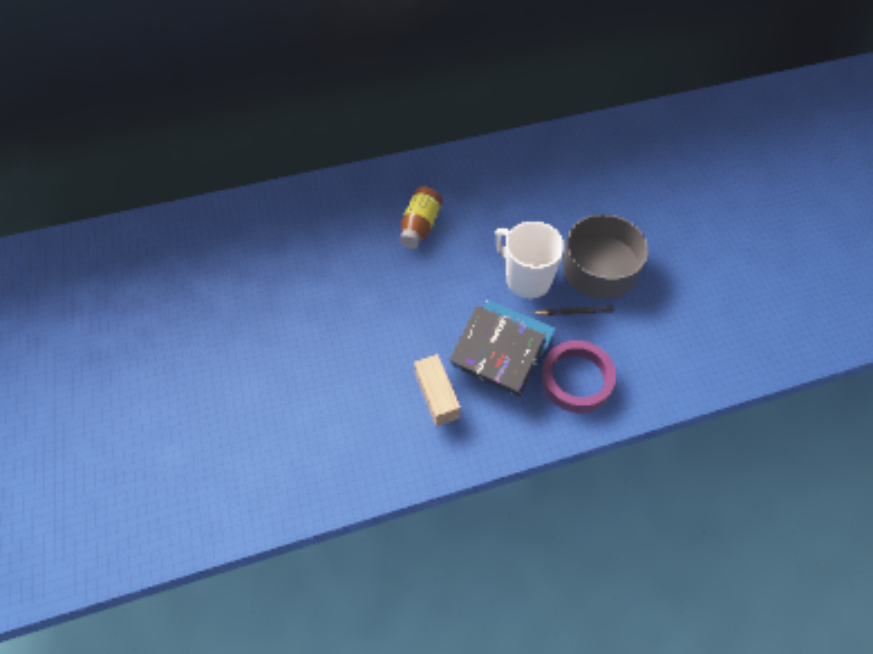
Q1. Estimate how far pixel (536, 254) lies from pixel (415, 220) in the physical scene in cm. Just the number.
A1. 19.2

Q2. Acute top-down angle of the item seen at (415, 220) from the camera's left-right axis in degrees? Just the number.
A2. 71

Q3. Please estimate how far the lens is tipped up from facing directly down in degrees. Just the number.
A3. 31

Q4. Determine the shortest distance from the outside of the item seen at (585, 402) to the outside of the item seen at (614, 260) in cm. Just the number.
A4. 9.3

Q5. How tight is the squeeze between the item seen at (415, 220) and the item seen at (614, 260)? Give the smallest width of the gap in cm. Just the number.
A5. 20.9

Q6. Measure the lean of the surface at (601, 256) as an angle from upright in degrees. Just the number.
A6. 90

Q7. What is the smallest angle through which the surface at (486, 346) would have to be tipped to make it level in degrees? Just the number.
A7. 17

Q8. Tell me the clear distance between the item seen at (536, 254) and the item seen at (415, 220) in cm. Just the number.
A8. 10.6

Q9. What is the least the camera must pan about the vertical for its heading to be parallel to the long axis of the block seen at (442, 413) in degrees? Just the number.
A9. 18

